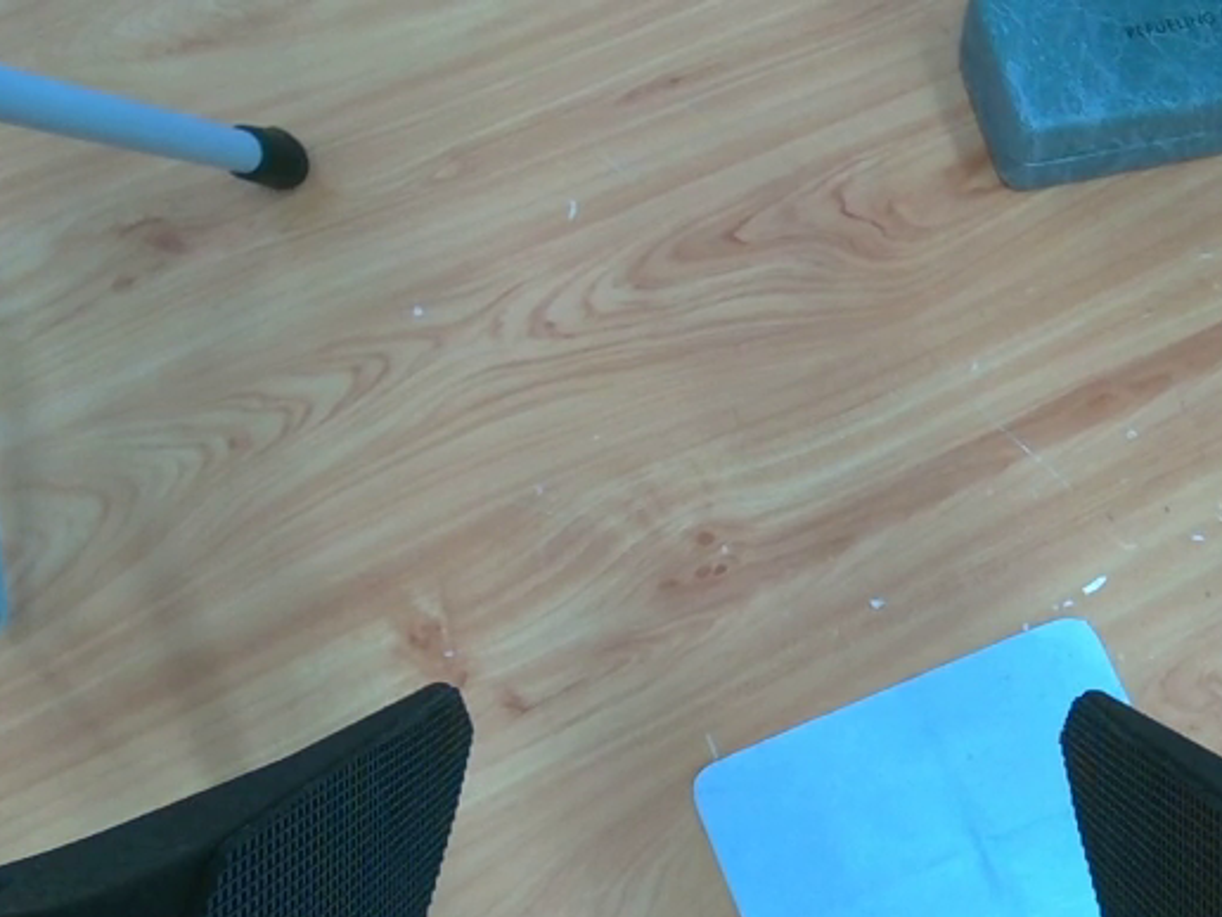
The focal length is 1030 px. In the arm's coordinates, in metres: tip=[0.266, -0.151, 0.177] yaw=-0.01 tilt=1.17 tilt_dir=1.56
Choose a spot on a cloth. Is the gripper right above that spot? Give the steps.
Cloth: pixel (927, 877)
Going straight down, the gripper lands at: (762, 803)
Error right in the picture ~ 0.049 m
Error up in the picture ~ -0.021 m
Picture right, in the arm's axes = (cos(yaw), sin(yaw)) = (cos(-0.01), sin(-0.01)) = (1.000, -0.010)
Picture up, in the arm's axes = (-sin(yaw), cos(yaw)) = (0.010, 1.000)
Move = error right * picture right + error up * picture up = 0.049 * (1.000, -0.010) + (-0.021) * (0.010, 1.000) = (0.049, -0.021) m
Goal = tip + move = (0.266, -0.151) + (0.049, -0.021) = (0.315, -0.172) m
Length of the move = sqrt(0.049**2 + (-0.021)**2) = 0.053 m
Lined up (within 0.02 m)? 0.053 >= 0.02, so no
